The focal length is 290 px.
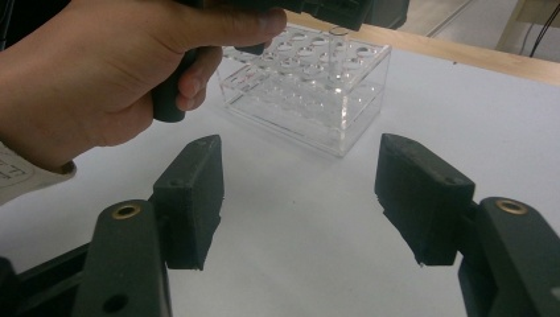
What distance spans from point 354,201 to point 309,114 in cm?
8.6

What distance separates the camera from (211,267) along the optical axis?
20.1 cm

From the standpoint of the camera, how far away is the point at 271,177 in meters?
0.254

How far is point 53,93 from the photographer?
5.25 inches

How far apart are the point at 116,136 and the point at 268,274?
0.129m

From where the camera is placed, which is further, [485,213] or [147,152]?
[147,152]

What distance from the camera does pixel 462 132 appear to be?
0.271 m

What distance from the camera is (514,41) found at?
1.237 metres

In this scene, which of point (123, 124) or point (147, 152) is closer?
point (123, 124)

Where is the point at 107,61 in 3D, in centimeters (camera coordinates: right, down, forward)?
(-8.0, -4.5, 13.3)

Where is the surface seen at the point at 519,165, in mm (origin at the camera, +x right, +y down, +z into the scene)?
(201, 6, 238)

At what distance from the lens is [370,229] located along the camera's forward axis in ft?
0.692

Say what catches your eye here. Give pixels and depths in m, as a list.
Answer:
- tube (340, 54): 0.252 m

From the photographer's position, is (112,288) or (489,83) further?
(489,83)

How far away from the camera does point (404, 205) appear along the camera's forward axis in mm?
88

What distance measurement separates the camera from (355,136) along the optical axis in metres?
0.272

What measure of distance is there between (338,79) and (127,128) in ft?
0.507

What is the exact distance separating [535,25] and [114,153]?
1560mm
